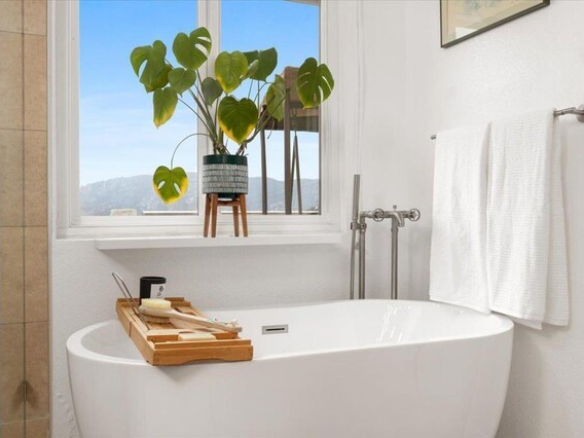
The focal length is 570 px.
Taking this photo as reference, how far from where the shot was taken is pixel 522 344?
6.72 ft

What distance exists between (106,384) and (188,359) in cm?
23

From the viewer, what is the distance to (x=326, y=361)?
1535 mm

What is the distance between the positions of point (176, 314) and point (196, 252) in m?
0.61

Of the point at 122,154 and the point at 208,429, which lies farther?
the point at 122,154

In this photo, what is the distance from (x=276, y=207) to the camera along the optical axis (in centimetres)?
263

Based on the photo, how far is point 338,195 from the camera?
2667 mm

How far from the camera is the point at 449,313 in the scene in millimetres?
2194

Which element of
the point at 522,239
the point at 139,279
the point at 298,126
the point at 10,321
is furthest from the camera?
the point at 298,126

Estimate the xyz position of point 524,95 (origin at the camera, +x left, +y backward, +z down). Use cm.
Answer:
(-84, -204, -45)

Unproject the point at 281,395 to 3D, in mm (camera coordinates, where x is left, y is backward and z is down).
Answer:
(28, -1505, 465)

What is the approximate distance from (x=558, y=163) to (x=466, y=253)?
51cm

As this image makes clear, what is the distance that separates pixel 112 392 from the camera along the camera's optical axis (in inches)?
57.1

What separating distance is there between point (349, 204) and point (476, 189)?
69cm

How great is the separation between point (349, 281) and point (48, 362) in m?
1.28

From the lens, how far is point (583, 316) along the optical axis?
1.81 meters

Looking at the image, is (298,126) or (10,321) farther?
(298,126)

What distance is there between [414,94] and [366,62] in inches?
10.8

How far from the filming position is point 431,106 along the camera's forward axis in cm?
259

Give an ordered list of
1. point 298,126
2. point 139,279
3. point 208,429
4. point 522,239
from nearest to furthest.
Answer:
point 208,429
point 522,239
point 139,279
point 298,126

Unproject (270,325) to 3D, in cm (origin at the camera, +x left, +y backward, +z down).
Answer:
(8, -224, 42)

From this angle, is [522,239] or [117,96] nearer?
[522,239]

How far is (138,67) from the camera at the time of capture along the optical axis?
2.19 m
